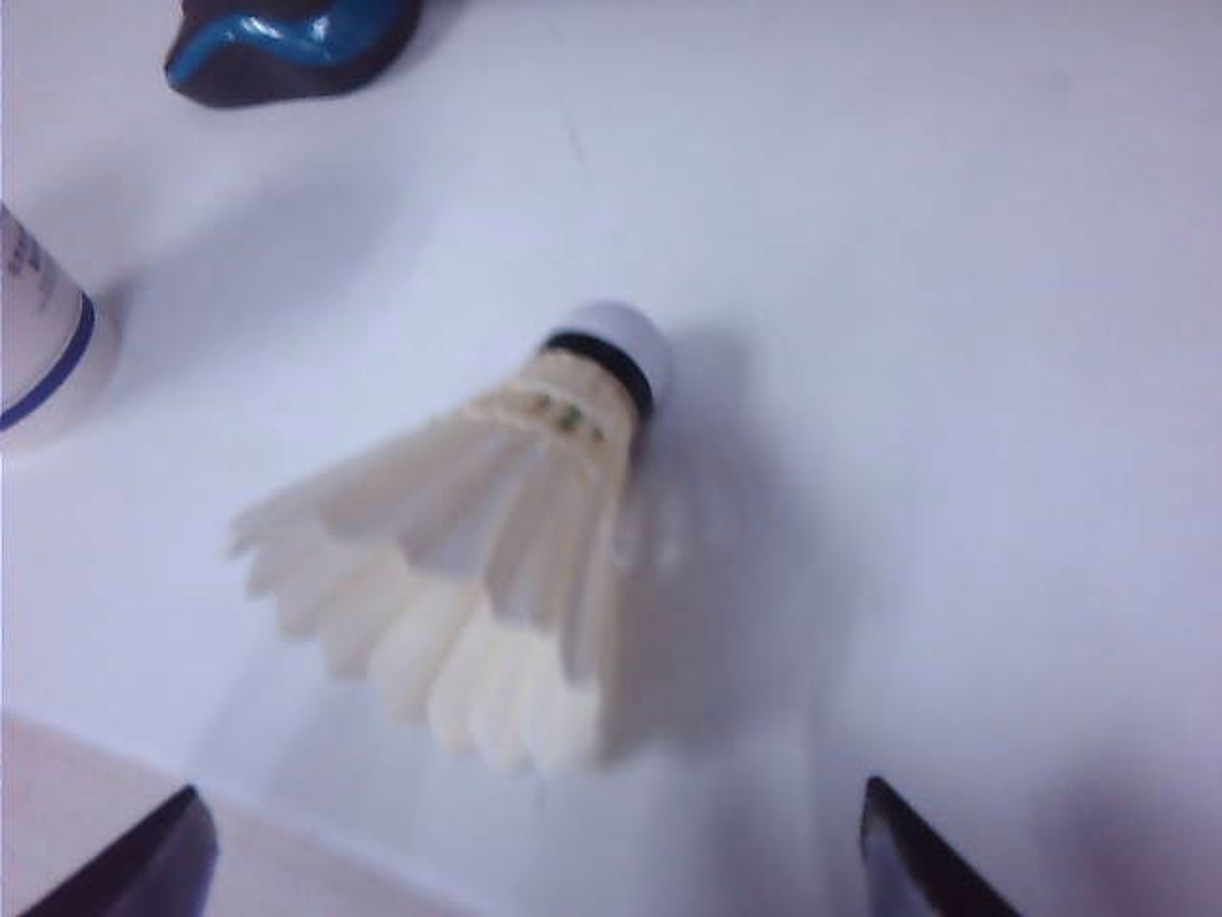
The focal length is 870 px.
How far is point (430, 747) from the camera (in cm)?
16.1
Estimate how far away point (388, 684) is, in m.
0.171
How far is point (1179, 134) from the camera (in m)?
0.184
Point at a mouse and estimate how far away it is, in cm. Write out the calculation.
Location: (289, 44)
Opposite edges: (167, 54), (400, 54)
Apparent size = 400 − 167 = 233 px
Physical size ≈ 8.2 cm
Distance from the camera = focal length × physical size / apparent size = 870 × 8.2 / 233 = 30.6 cm
